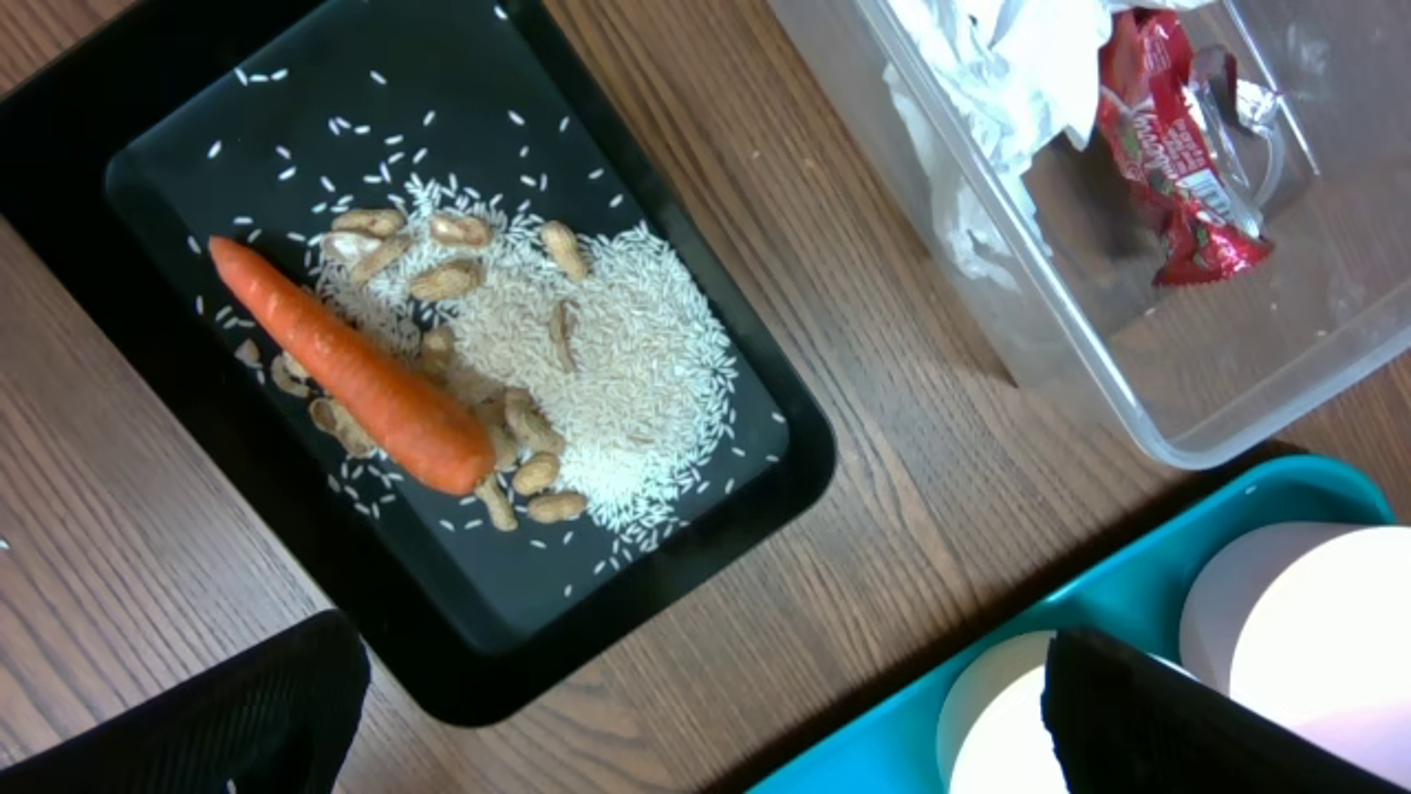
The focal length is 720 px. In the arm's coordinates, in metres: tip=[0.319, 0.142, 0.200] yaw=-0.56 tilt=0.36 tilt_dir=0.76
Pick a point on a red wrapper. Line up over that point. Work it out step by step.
Red wrapper: pixel (1202, 219)
Going straight down, the gripper lands at: (659, 429)
Gap right in the picture ~ 0.185 m
Gap up in the picture ~ 0.082 m
Picture right, in the arm's axes = (cos(yaw), sin(yaw)) = (cos(-0.56), sin(-0.56)) = (0.847, -0.531)
Picture up, in the arm's axes = (-sin(yaw), cos(yaw)) = (0.531, 0.847)
Move = gap right * picture right + gap up * picture up = 0.185 * (0.847, -0.531) + 0.082 * (0.531, 0.847) = (0.200, -0.029) m
Goal = tip + move = (0.319, 0.142) + (0.200, -0.029) = (0.519, 0.113) m
Length of the move = sqrt(0.200**2 + (-0.029)**2) = 0.202 m
Lined up before the move (within 0.02 m)? 0.202 >= 0.02, so no
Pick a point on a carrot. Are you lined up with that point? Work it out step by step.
Carrot: pixel (433, 437)
Going straight down, the gripper lands at: (659, 429)
Gap right in the picture ~ -0.082 m
Gap up in the picture ~ 0.001 m
Picture right, in the arm's axes = (cos(yaw), sin(yaw)) = (cos(-0.56), sin(-0.56)) = (0.847, -0.531)
Picture up, in the arm's axes = (-sin(yaw), cos(yaw)) = (0.531, 0.847)
Move = gap right * picture right + gap up * picture up = -0.082 * (0.847, -0.531) + 0.001 * (0.531, 0.847) = (-0.069, 0.044) m
Goal = tip + move = (0.319, 0.142) + (-0.069, 0.044) = (0.250, 0.186) m
Length of the move = sqrt((-0.069)**2 + 0.044**2) = 0.082 m
Lined up (within 0.02 m)? 0.082 >= 0.02, so no
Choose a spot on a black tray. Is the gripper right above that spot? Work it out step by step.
Black tray: pixel (173, 45)
Going straight down, the gripper lands at: (659, 429)
Gap right in the picture ~ -0.173 m
Gap up in the picture ~ 0.139 m
Picture right, in the arm's axes = (cos(yaw), sin(yaw)) = (cos(-0.56), sin(-0.56)) = (0.847, -0.531)
Picture up, in the arm's axes = (-sin(yaw), cos(yaw)) = (0.531, 0.847)
Move = gap right * picture right + gap up * picture up = -0.173 * (0.847, -0.531) + 0.139 * (0.531, 0.847) = (-0.073, 0.210) m
Goal = tip + move = (0.319, 0.142) + (-0.073, 0.210) = (0.246, 0.352) m
Length of the move = sqrt((-0.073)**2 + 0.210**2) = 0.222 m
Lined up (within 0.02 m)? 0.222 >= 0.02, so no
